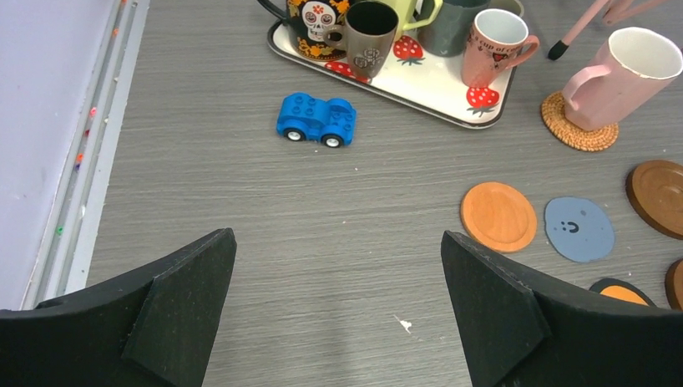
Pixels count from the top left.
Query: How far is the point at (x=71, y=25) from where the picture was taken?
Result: about 0.507 metres
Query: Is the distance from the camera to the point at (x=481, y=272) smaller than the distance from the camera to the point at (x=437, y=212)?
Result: yep
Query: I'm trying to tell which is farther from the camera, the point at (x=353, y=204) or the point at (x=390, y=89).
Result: the point at (x=390, y=89)
